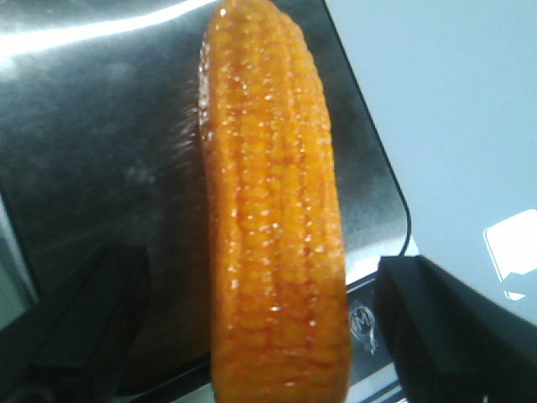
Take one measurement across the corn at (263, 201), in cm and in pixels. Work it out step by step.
Physical size ≈ 3.7 cm
Edges: (209, 204), (336, 198)
Size in pixels = sqrt((336 - 209)^2 + (204 - 198)^2) = 127 px
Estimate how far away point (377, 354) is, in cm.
17.1
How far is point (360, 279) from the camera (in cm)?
16.1
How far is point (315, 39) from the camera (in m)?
0.17
